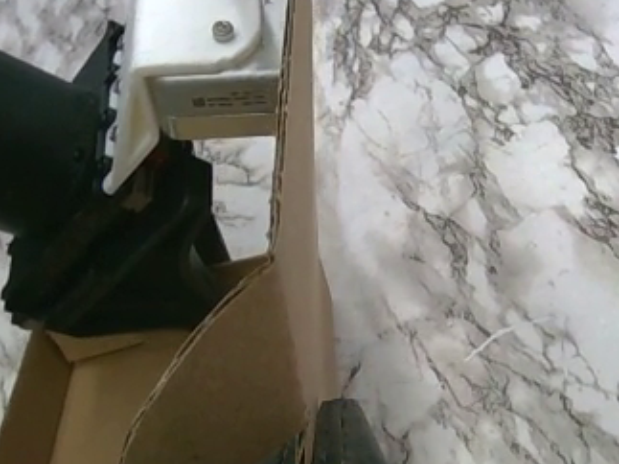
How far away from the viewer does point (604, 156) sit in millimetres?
361

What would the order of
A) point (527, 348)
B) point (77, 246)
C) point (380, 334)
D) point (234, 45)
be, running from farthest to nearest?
point (380, 334) > point (527, 348) > point (77, 246) > point (234, 45)

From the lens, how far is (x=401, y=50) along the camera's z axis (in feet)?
1.470

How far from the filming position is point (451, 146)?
0.391 meters

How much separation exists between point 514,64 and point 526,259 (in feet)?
0.433

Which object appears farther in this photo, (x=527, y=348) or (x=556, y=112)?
(x=556, y=112)

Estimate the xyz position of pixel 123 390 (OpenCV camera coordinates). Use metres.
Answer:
(-0.083, 0.071, 0.336)

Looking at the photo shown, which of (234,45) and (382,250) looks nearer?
(234,45)

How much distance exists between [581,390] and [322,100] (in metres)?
0.224

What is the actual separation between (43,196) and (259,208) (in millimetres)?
163

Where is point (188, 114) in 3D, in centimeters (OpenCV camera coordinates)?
(-3.3, -3.1, 21.2)

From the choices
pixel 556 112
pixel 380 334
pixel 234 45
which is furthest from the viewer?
pixel 556 112

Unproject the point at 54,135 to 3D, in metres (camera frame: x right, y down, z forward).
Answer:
(-0.079, -0.030, 0.244)

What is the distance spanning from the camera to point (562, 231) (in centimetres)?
34.1

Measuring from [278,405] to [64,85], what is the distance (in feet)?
0.568

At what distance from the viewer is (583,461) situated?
0.897 feet

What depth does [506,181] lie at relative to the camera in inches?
14.47

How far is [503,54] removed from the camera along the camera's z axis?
424 mm

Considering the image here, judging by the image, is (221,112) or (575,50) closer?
(221,112)

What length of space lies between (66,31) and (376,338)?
35.2 centimetres

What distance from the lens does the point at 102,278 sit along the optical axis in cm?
26.9

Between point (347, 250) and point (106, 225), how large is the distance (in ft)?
0.476

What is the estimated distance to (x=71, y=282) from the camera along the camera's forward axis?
0.276 meters
